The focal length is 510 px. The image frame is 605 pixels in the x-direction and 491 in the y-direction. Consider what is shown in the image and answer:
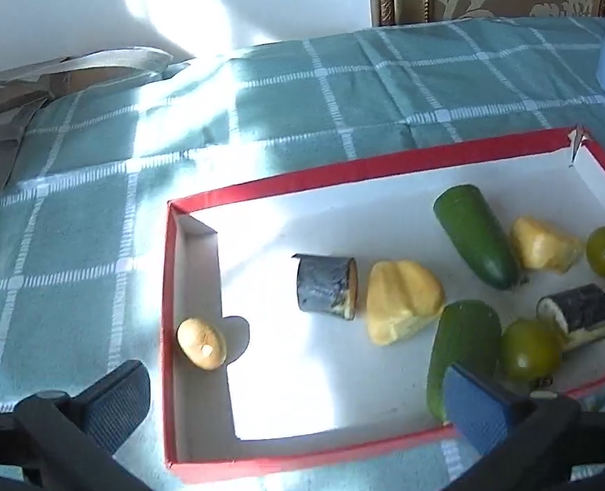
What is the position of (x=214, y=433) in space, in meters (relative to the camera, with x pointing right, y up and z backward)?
(-0.046, -0.099, -0.254)

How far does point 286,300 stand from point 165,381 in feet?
0.30

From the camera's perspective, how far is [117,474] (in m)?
0.07

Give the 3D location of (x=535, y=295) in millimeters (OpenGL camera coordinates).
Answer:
(143, -31, -290)

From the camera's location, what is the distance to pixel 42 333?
310 millimetres

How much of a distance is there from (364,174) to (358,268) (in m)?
0.07

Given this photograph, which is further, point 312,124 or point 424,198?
point 312,124

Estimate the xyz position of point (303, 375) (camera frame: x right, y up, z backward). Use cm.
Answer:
(0.0, -7.1, -27.4)

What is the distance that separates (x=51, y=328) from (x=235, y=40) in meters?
0.51

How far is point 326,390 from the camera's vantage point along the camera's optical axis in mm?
267

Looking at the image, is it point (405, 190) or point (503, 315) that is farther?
point (405, 190)

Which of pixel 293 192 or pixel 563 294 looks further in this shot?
pixel 293 192

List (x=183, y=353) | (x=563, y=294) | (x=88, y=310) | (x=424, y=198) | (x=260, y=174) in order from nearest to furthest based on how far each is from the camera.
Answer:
1. (x=563, y=294)
2. (x=183, y=353)
3. (x=88, y=310)
4. (x=424, y=198)
5. (x=260, y=174)

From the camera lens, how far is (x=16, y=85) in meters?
0.48

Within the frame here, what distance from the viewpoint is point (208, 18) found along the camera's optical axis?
64.8 centimetres

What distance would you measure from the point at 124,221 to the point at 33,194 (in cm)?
11.2

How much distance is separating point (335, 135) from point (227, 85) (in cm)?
14.3

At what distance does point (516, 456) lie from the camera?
71mm

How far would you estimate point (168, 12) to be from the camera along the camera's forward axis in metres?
0.63

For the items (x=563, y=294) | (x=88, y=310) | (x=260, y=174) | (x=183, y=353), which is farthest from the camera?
(x=260, y=174)

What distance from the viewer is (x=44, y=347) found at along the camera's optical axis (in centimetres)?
30.1

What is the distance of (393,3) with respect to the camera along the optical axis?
576mm

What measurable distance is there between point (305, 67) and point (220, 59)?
0.10 m
